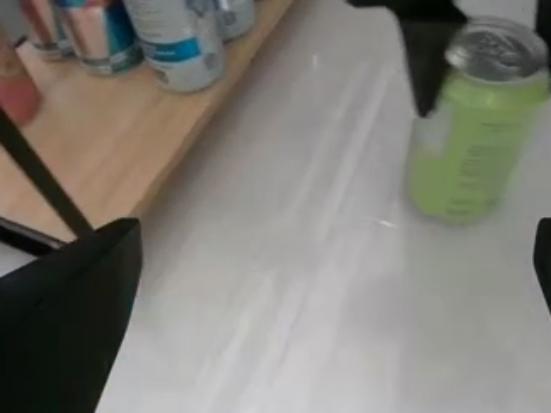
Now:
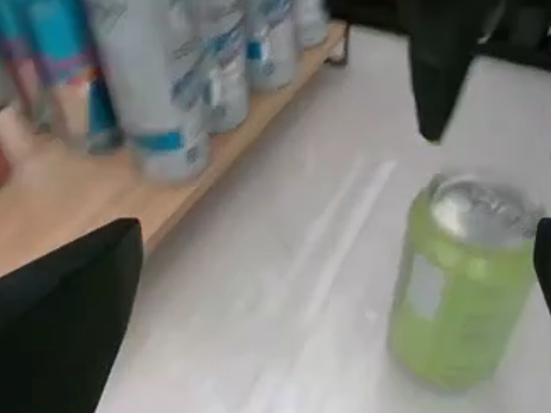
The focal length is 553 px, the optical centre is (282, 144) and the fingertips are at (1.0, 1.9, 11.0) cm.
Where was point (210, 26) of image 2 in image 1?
out of view
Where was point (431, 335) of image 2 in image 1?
[438, 168]
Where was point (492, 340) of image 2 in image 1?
[496, 174]
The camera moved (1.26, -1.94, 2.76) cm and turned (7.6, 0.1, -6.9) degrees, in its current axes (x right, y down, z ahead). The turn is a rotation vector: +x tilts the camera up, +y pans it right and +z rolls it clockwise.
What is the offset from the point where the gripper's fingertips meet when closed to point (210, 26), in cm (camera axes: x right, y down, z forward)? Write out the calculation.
In image 1: out of view, so can't triangulate
Depth ≈ 35.1 cm
Right of the camera = (x - centre x) × depth / focal length = (210 - 282) × 35.1 / 553 = -4.6 cm
Down from the camera = (y - centre y) × depth / focal length = (26 - 144) × 35.1 / 553 = -7.5 cm
From the fingertips = (right, down, depth) - fingertips = (-4.6, -7.5, 35.1) - (1.0, 1.9, 11.0) = (-5.6, -9.4, 24.1) cm
Between the fingers? no
